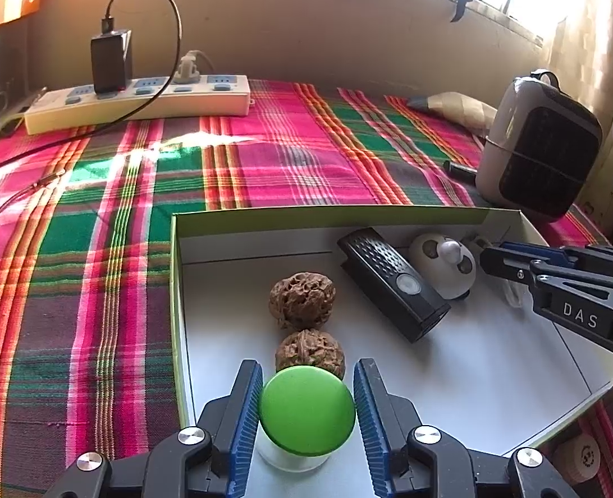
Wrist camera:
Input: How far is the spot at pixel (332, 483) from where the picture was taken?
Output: 112 millimetres.
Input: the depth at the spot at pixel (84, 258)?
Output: 172 millimetres.
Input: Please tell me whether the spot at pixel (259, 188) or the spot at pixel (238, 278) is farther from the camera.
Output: The spot at pixel (259, 188).
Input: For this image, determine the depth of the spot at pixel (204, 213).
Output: 163 millimetres.
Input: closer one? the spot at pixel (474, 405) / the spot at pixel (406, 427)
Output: The spot at pixel (406, 427).
